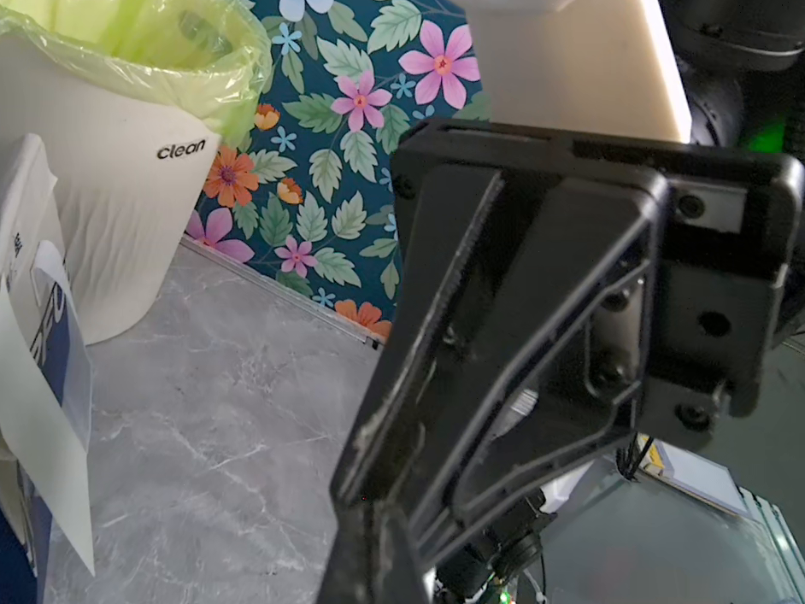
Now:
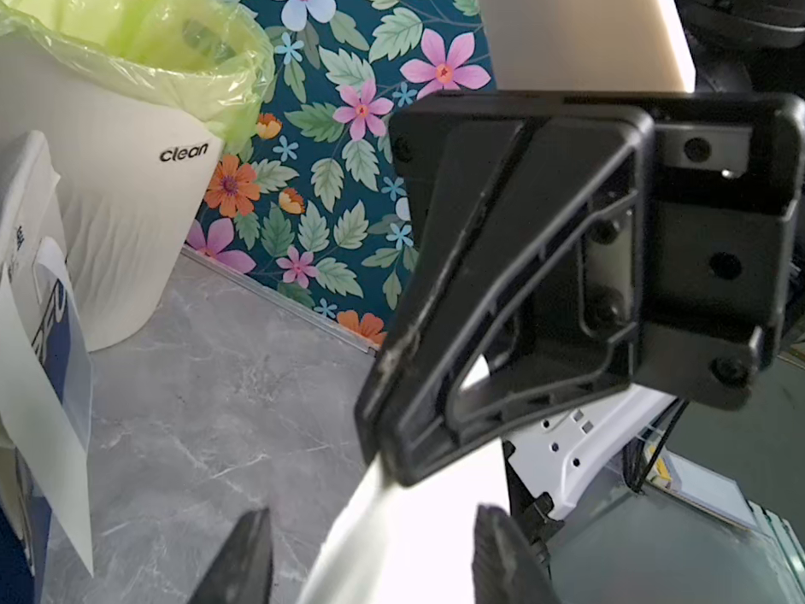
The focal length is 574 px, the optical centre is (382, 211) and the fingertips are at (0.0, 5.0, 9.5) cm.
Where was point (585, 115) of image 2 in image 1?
[597, 177]
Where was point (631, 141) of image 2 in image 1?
[646, 213]
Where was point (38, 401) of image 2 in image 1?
[37, 411]
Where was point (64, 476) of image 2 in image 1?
[64, 480]
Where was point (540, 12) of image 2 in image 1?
[539, 67]
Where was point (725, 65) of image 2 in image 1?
[716, 84]
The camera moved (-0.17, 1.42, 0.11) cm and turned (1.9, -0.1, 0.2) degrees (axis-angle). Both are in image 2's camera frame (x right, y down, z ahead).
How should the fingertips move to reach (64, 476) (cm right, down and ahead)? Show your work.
In image 1: (64, 480)
Lens distortion: small
Without the rotation = (64, 480) rotated by (-1.9, 0.1, -0.2) degrees = (61, 504)
Shift in y = 504 - 476 = 28 px
Pixels from centre = 504 - 211 = 293 px
Depth = (focal length * move down - pixels from centre * move ahead) / shift = (574 * 1.42 - 293 * 0.11) / 28 = (815.08 - 32.23) / 28 = 782.85 / 28 = 28.0 cm
Right of the camera ~ -15.4 cm
Down from the camera ~ 12.1 cm
Offset = (right, down, depth) - fingertips = (-15.4, 12.1, 28.0) - (0.0, 5.0, 9.5) = (-15.4, 7.1, 18.5) cm
Between the fingers? no
